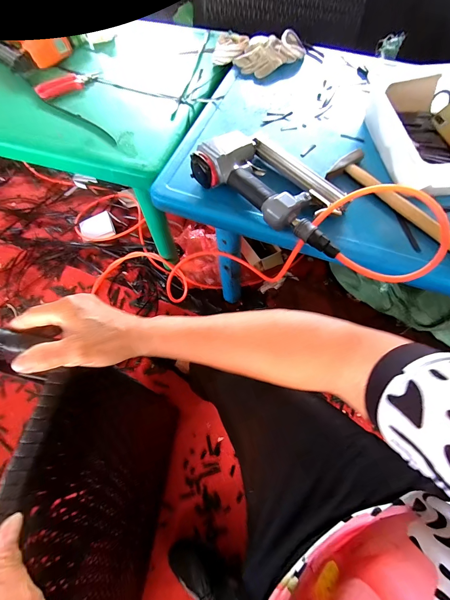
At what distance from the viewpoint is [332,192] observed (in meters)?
0.464

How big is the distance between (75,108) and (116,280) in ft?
1.705

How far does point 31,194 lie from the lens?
1.250 metres

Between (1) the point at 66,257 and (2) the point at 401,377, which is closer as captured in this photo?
(2) the point at 401,377

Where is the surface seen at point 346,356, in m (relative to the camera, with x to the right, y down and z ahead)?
(0.099, 0.046, 0.231)

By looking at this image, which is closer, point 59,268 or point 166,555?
point 166,555

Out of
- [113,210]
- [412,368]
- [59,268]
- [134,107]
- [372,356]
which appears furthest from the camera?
[113,210]

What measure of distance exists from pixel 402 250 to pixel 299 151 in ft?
0.901

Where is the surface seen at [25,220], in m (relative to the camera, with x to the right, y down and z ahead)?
(-0.829, -0.329, 1.173)

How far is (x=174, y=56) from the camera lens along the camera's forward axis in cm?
74.5

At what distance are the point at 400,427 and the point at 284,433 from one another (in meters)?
0.254

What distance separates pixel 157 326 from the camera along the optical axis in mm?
265

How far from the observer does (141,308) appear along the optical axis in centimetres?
94.2

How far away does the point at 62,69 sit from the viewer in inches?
28.26

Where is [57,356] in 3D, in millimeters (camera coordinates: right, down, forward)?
(-137, 46, 231)

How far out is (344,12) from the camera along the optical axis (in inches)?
46.08

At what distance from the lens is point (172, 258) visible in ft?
3.073

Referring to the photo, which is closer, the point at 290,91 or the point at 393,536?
the point at 393,536

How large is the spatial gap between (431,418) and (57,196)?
146.5 cm

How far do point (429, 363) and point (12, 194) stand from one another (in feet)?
5.224

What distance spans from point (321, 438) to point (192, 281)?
649mm

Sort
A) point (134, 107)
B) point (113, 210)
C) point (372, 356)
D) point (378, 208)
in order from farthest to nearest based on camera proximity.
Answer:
point (113, 210), point (134, 107), point (378, 208), point (372, 356)

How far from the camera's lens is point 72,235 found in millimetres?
1104
